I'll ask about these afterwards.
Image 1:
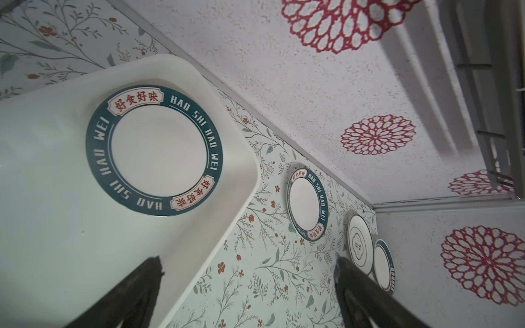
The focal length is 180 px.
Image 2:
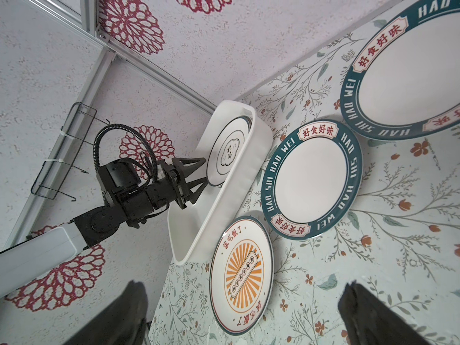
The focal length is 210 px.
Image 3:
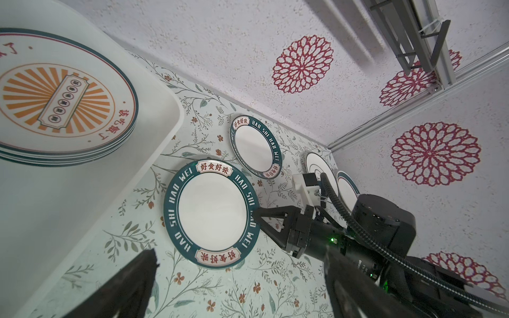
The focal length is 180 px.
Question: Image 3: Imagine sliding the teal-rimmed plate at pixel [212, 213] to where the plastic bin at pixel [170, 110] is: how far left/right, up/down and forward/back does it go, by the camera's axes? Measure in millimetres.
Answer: 67 mm left, 171 mm up, 25 mm back

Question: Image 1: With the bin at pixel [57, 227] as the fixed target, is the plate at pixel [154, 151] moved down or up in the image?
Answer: down

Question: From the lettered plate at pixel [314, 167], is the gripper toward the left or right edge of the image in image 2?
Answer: left

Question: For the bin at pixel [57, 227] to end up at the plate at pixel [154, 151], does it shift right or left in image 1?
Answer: right

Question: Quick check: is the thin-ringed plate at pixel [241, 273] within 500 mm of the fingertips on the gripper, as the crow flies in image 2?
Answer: yes

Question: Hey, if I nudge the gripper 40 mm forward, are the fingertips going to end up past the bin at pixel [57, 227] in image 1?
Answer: no

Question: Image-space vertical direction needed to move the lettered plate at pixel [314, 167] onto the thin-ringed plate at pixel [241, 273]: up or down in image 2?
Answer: down

